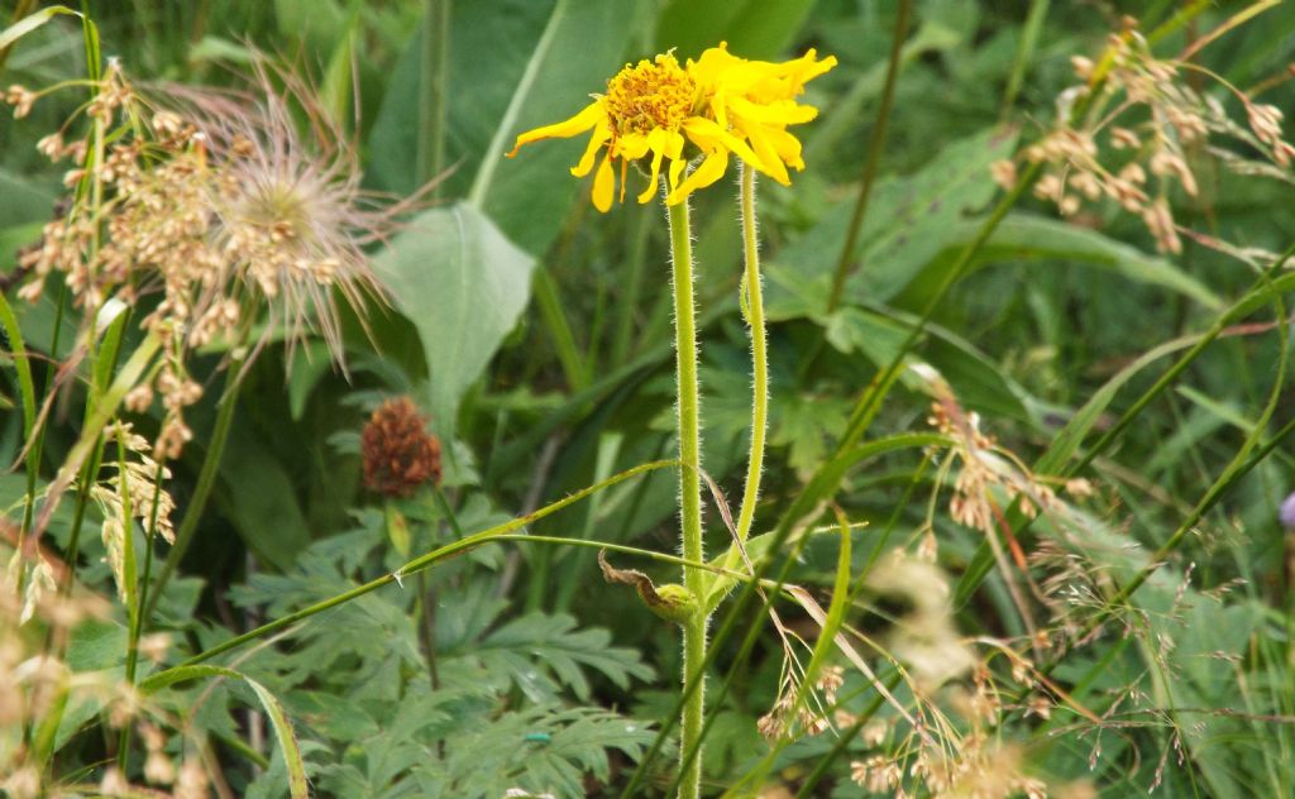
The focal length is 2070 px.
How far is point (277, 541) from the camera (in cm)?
55.0
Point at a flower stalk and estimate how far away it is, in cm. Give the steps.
Position in the image: (687, 491)
Endpoints: (682, 206), (692, 797)
Apparent size = sqrt((692 - 682)^2 + (797 - 206)^2) = 591 px
Real size ≈ 10.9 cm
Depth = focal length * real size / apparent size = 2070 * 10.9 / 591 = 38.2 cm
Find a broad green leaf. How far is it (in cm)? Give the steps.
Position in the image: (454, 296)
Endpoints: (449, 438), (454, 207)
Apparent size = sqrt((454 - 449)^2 + (438 - 207)^2) = 231 px
Real size ≈ 5.8 cm
Depth = focal length * real size / apparent size = 2070 * 5.8 / 231 = 52.0 cm
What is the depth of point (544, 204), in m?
0.64
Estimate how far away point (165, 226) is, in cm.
37.6
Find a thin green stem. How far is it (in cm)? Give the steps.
Position in the image: (755, 355)
Endpoints: (748, 166), (750, 534)
Apparent size = sqrt((750 - 748)^2 + (534 - 166)^2) = 368 px
Real size ≈ 6.9 cm
Depth = focal length * real size / apparent size = 2070 * 6.9 / 368 = 38.8 cm
